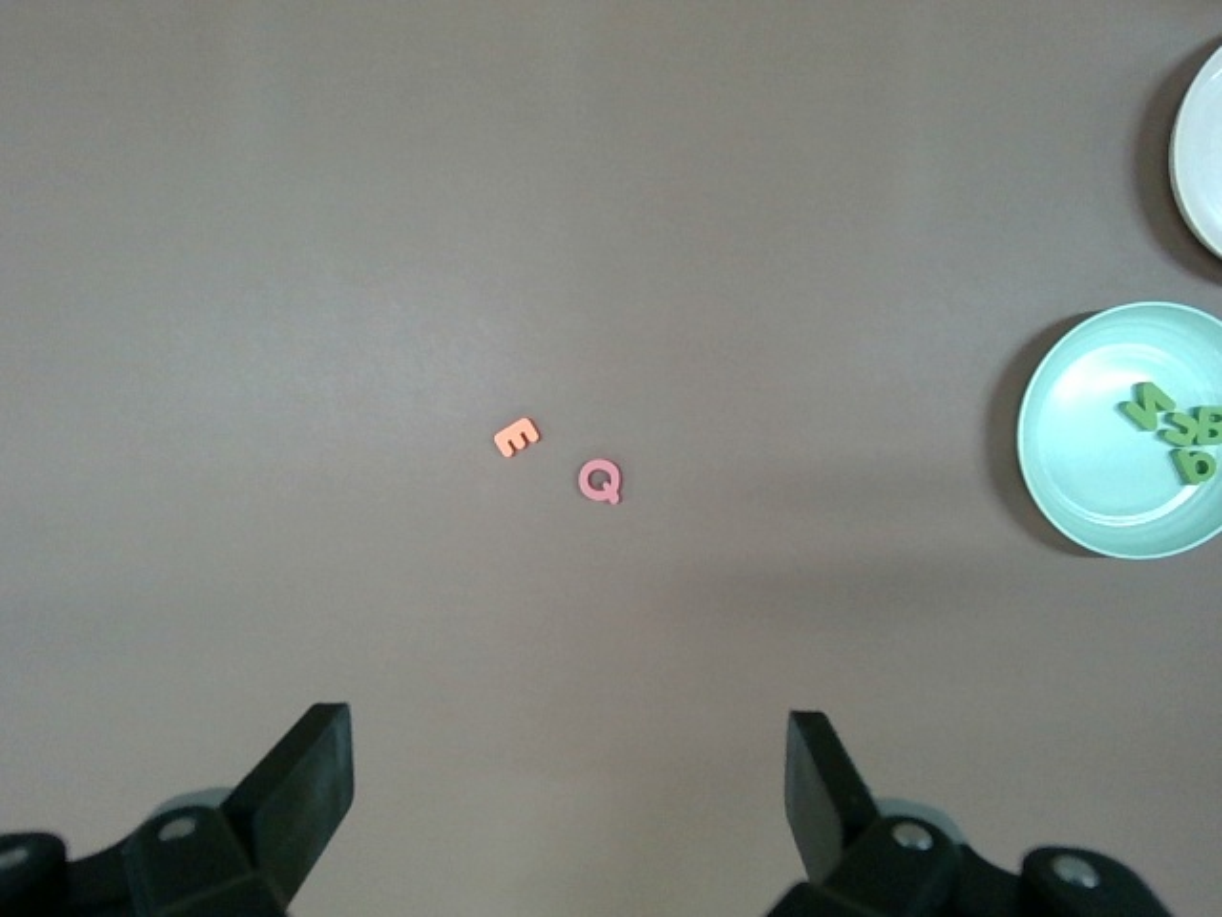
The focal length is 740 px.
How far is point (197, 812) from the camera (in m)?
0.11
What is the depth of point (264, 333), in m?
0.58
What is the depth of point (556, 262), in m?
0.58
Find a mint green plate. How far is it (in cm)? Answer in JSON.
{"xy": [1089, 446], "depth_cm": 58.6}
